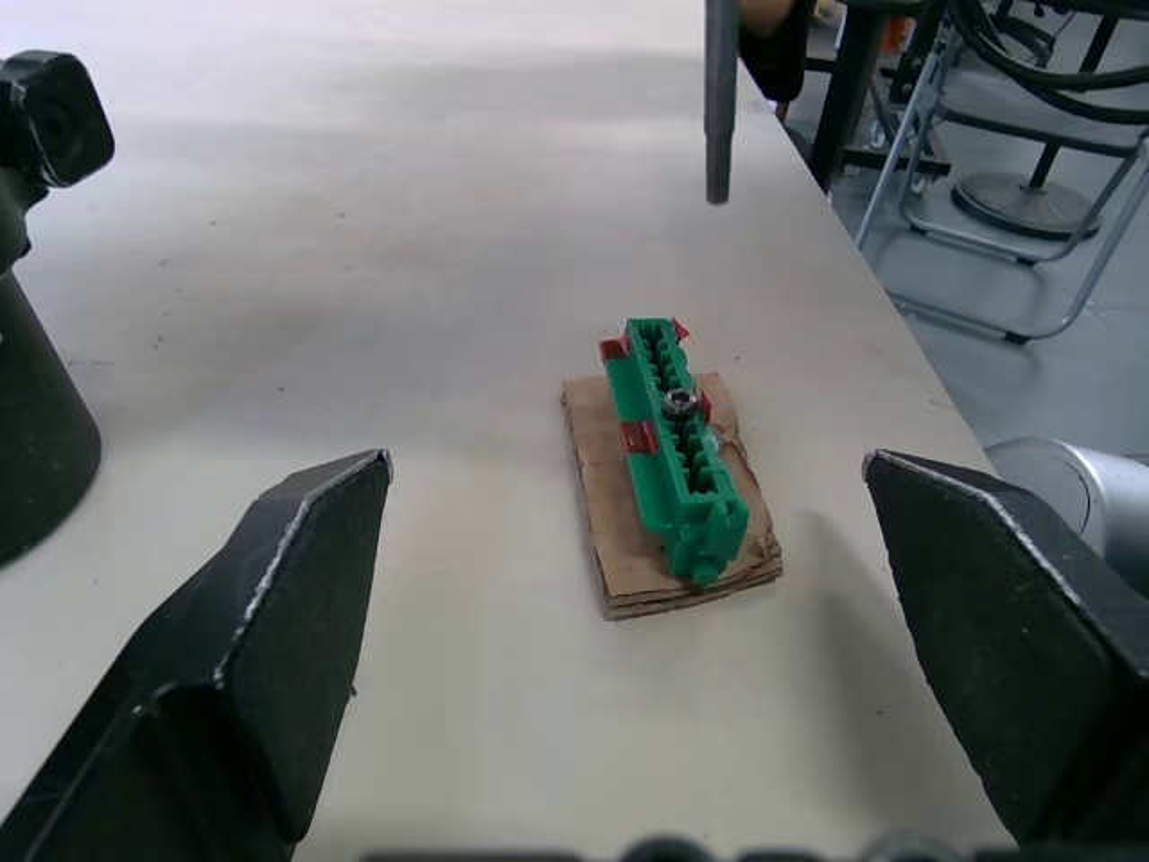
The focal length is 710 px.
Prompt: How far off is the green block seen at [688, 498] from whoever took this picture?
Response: Approx. 10 centimetres.

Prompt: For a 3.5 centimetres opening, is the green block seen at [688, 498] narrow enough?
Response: Yes.

